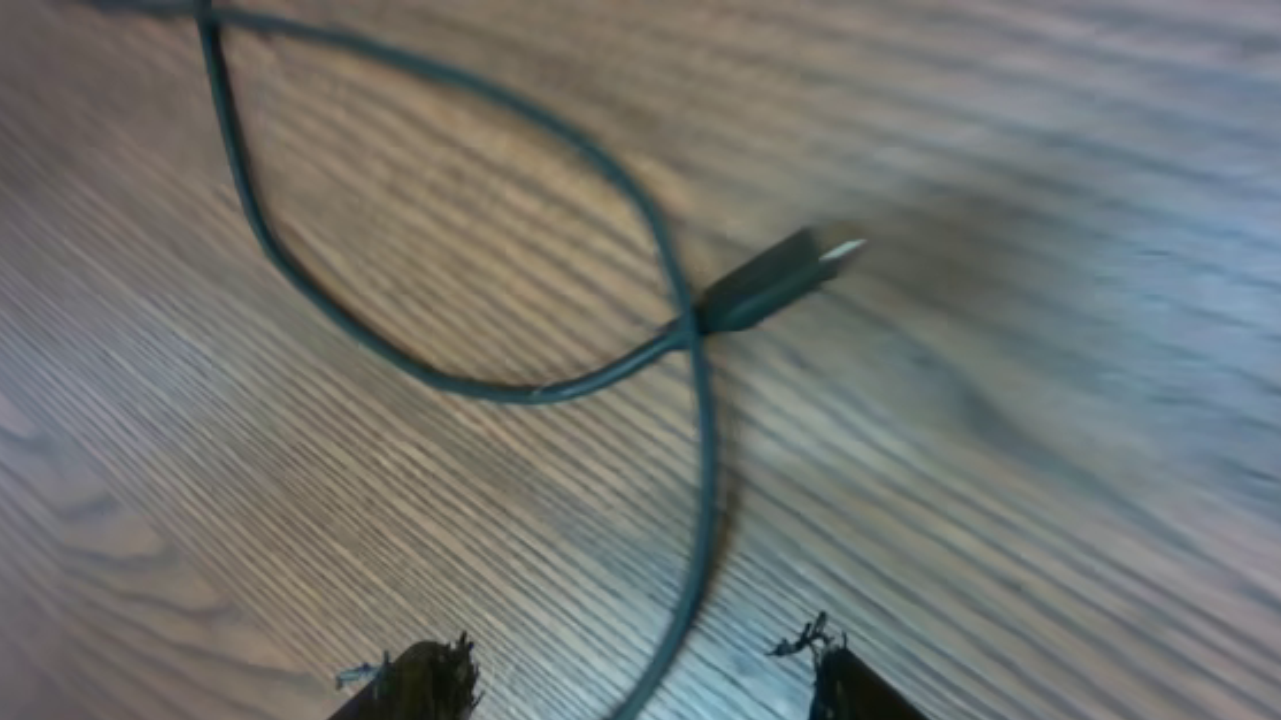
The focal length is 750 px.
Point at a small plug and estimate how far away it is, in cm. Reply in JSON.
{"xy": [787, 272], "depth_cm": 14.4}
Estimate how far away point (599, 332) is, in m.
0.17
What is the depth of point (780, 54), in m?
0.15
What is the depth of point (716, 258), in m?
0.15
